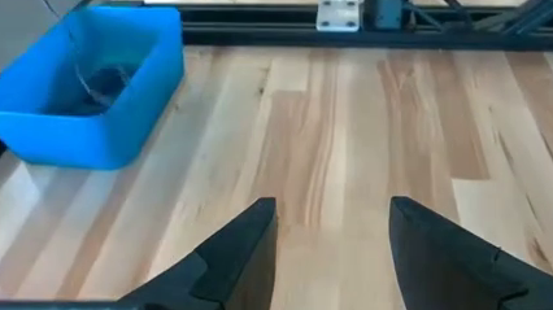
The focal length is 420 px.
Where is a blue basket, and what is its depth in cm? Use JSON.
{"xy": [122, 39], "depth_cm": 47.9}
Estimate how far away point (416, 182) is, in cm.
34.7
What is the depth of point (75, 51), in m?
0.46
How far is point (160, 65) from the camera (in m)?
0.41
